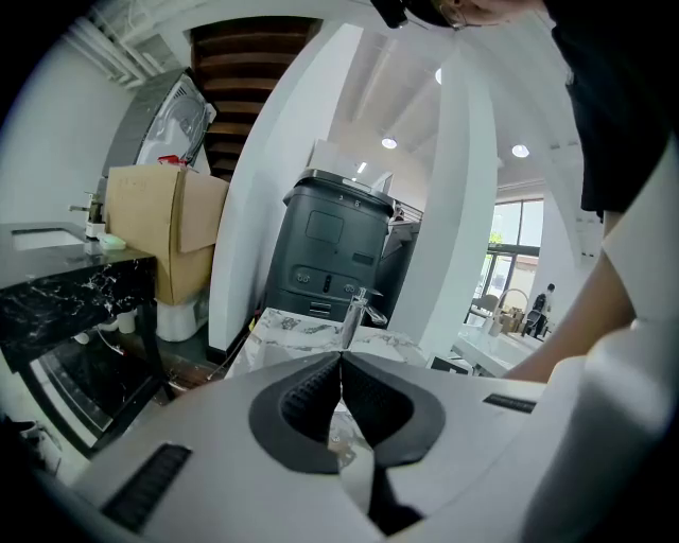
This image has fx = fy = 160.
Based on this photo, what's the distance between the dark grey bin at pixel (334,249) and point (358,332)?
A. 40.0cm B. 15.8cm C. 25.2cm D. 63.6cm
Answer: A
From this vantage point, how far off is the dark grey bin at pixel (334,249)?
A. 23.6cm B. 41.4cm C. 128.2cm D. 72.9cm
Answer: D
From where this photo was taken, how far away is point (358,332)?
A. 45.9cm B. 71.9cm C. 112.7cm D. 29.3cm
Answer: A
